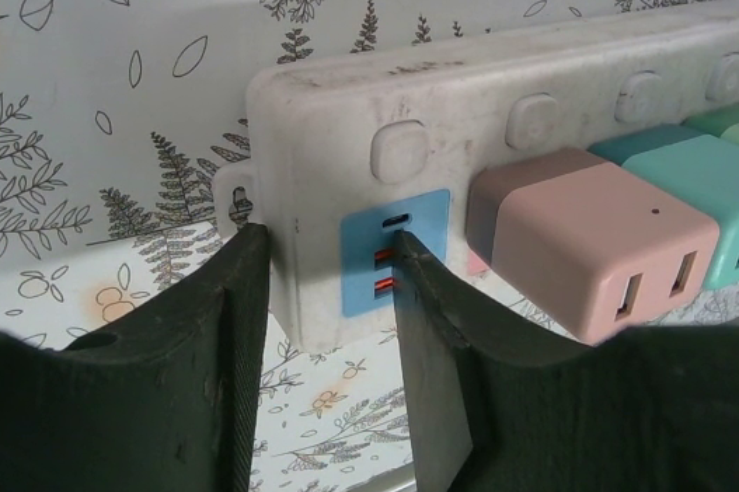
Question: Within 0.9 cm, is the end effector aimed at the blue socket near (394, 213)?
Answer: no

